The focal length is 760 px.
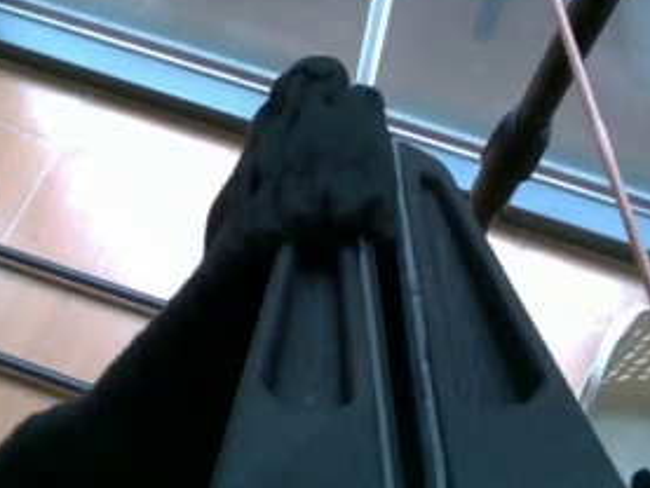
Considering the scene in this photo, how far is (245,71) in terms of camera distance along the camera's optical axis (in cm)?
138.8

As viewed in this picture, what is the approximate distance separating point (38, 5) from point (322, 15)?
0.588 m

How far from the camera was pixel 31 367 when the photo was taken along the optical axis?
1166mm

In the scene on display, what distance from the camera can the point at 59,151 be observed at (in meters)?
1.355

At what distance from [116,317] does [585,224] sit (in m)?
0.815

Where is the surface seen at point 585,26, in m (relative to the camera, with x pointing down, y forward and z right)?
(-0.102, 0.353, 0.122)

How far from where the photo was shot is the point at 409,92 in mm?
1307

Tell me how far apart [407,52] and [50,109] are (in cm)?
67.1

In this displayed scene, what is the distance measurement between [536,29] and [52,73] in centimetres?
89.4

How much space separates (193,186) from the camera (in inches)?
53.05

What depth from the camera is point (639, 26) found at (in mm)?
1019

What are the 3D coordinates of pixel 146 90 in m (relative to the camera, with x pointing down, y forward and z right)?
(-0.284, 1.376, -0.329)

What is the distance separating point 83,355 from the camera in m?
1.197

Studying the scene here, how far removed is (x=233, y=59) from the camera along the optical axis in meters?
1.384

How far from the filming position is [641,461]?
3.990 ft

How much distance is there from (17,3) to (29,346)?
0.673 m

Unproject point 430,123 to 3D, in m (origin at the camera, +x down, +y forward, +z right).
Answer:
(-0.219, 1.362, 0.189)
